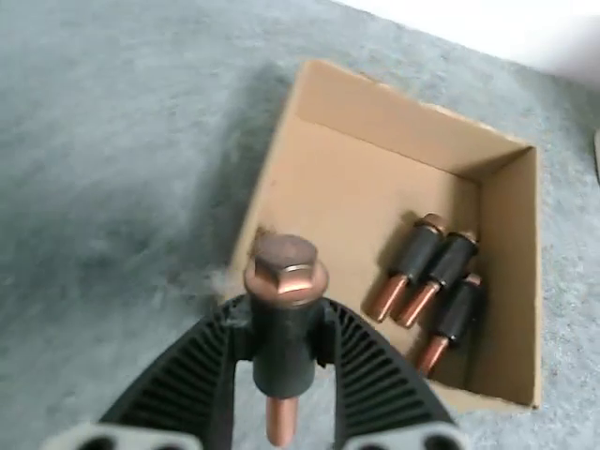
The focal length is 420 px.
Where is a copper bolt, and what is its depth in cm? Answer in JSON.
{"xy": [409, 314], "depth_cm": 24.1}
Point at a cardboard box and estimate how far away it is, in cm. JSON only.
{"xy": [366, 158], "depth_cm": 28.8}
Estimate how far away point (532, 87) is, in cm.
37.3
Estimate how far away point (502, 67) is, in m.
0.370
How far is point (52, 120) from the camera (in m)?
0.239
